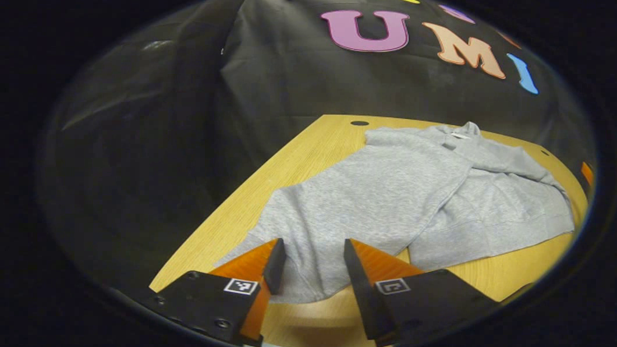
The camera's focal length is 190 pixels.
the surface at (290, 59) or the wooden table located at (305, 154) nearer to camera
A: the surface at (290, 59)
B: the wooden table located at (305, 154)
Answer: B
Would the surface at (297, 83) be farther from the viewpoint than the surface at (199, 236)?
A: No
B: Yes
Answer: B
Determine the additional camera distance of the surface at (435, 85) over the surface at (385, 196).
A: 11.3 in
B: 20.2 in
Answer: A
Find the real distance, not the image one, between the grey sweatshirt located at (386, 194) and the surface at (297, 83).
A: 44.6 in
B: 23.8 in
Answer: B
Estimate the camera's range to the grey sweatshirt located at (386, 194).
A: 8.3 in
B: 5.9 in
Answer: A
Tell me how far into the scene the surface at (224, 76) sits, measured from the camera.
A: 15.2 in
B: 35.3 in
C: 53.7 in
D: 23.2 in
Answer: D
Work out how far the surface at (419, 110) is from the camera's viewpoint.
A: 4.9 in
B: 13.5 in
C: 8.2 in
D: 22.4 in
Answer: D
